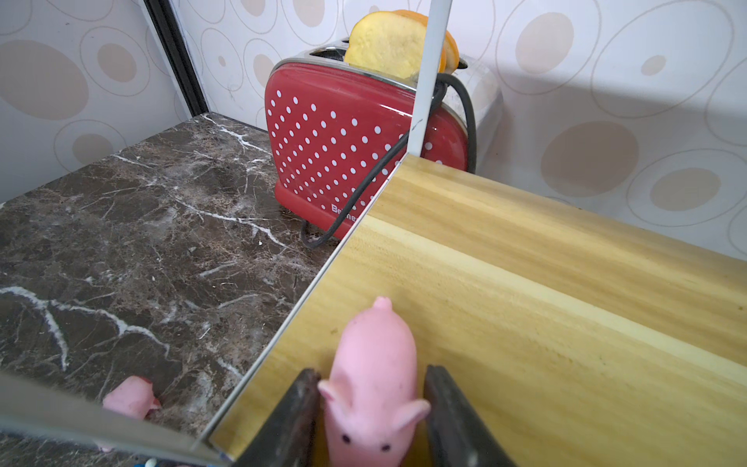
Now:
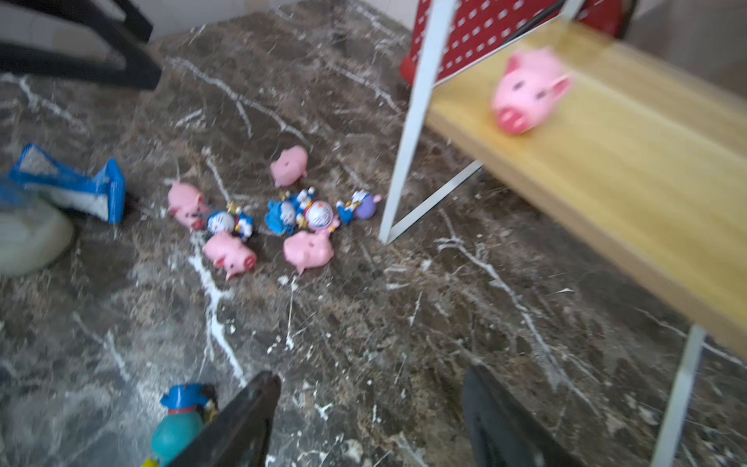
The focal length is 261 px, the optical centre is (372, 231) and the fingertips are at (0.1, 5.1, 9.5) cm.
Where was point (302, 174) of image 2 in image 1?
[149, 410]
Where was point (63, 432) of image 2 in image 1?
out of view
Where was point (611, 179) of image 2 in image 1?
out of view
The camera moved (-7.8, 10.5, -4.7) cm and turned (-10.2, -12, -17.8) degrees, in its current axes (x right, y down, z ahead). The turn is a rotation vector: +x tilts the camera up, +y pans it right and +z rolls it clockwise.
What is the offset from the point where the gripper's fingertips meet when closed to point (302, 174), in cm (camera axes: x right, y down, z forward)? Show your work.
In image 1: (149, 410)
Lens distortion: small, but non-square pixels can throw off triangulation
Depth ≈ 32.0 cm
Right of the camera ≈ -8.6 cm
Down from the camera ≈ -6.5 cm
From the fingertips = (right, down, depth) − fingertips = (-8.6, -6.5, 32.0) − (0.1, 5.1, 9.5) = (-8.7, -11.6, 22.5) cm
If I closed now, would that point be between the fingertips? no
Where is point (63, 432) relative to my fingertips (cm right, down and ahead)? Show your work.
In image 1: out of view, so can't triangulate
Depth ≈ 18.9 cm
Right of the camera ≈ -22.4 cm
Down from the camera ≈ 13.6 cm
From the fingertips = (right, down, depth) − fingertips = (-22.4, 13.6, 18.9) − (0.1, 5.1, 9.5) = (-22.5, 8.5, 9.4) cm
If I closed now, would that point be between the fingertips? no
